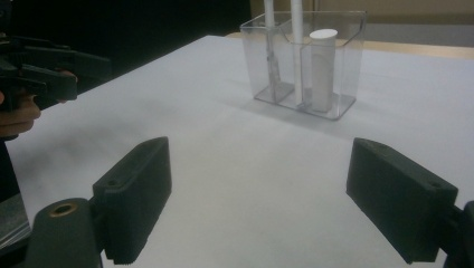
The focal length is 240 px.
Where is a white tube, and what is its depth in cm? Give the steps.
Pixel: (323, 36)
Edges: (323, 29), (323, 111)
Apparent span = 111 - 29 = 82 px
True span ≈ 8.7 cm
Depth = focal length × true span / apparent span = 240 × 8.7 / 82 = 25.5 cm
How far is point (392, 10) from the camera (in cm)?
142.9
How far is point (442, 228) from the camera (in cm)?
6.4
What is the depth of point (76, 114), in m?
0.422
